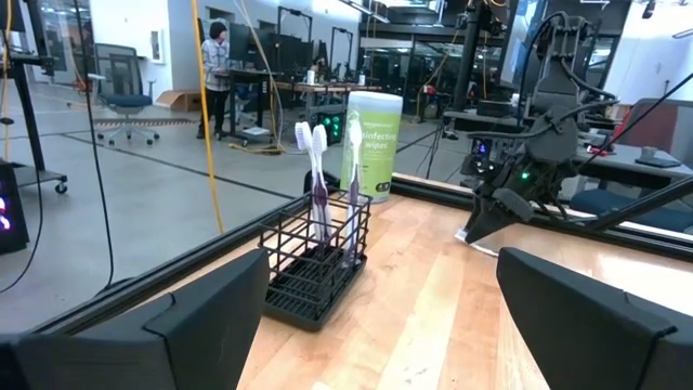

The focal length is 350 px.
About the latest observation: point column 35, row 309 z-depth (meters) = 1.44
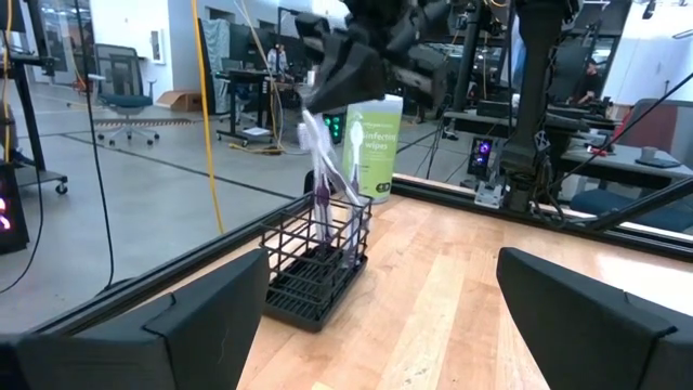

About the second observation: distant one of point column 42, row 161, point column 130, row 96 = point column 130, row 96
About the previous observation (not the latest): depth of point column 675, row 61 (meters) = 3.62
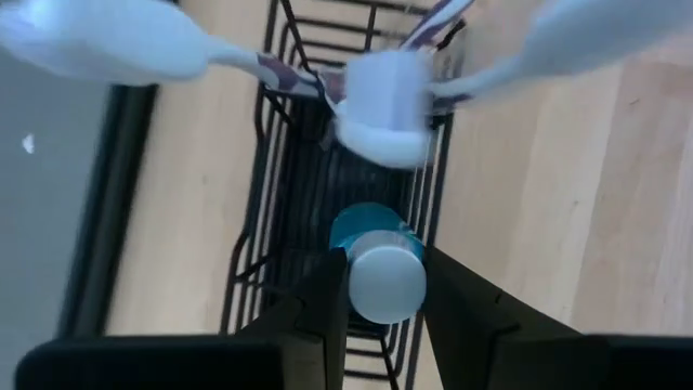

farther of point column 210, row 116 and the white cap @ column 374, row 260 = point column 210, row 116
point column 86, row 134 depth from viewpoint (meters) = 0.23
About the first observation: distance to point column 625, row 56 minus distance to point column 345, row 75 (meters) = -1.11
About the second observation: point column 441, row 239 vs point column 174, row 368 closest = point column 174, row 368
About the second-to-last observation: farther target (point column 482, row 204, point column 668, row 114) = point column 668, row 114
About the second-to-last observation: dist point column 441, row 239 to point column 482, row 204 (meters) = 0.20
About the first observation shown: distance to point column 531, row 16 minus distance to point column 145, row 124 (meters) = -3.62
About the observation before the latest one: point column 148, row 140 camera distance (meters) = 4.09
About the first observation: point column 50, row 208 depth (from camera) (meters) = 2.29
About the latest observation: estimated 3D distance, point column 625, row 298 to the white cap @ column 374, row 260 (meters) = 0.21
